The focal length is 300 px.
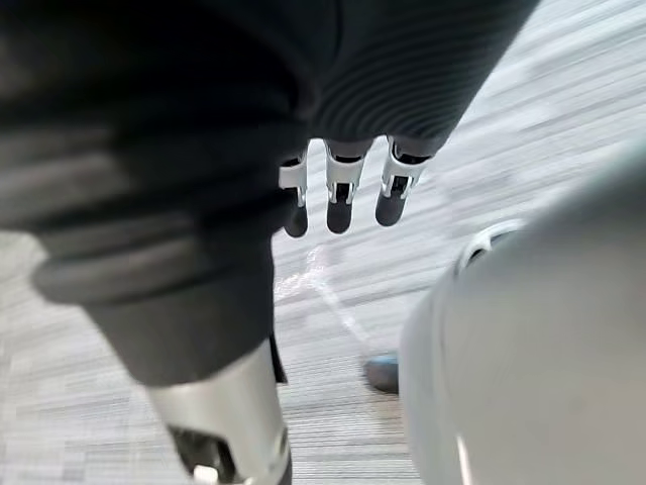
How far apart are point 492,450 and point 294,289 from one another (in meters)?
0.485

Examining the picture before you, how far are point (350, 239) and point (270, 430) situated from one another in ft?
1.791

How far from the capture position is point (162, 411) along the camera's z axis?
0.063 m

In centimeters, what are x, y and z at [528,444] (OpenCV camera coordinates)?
(10.3, 9.1, 14.7)

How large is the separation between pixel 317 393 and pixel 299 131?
0.553 meters

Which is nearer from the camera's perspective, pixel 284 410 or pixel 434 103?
pixel 434 103

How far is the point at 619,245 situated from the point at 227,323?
153mm

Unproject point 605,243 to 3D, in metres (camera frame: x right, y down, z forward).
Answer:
(0.120, -0.005, 0.125)

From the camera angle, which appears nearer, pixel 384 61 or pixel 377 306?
pixel 384 61

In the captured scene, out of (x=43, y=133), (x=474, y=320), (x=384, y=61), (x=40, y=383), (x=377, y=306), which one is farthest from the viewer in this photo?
(x=40, y=383)

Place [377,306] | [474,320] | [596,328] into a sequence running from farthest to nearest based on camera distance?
[377,306] → [474,320] → [596,328]

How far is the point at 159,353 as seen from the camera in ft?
0.186

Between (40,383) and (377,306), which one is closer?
(377,306)

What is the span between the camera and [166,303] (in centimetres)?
5.4

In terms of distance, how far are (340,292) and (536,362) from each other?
0.447 m

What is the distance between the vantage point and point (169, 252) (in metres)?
0.052

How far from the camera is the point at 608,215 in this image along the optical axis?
0.130 meters

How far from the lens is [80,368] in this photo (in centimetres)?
81.1

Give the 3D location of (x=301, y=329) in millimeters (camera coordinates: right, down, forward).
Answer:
(-27, 145, 594)

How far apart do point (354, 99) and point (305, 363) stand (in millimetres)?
553

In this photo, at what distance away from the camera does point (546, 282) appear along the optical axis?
0.139 metres

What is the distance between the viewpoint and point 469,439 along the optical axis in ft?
0.563

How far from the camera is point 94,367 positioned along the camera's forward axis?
79.2 centimetres
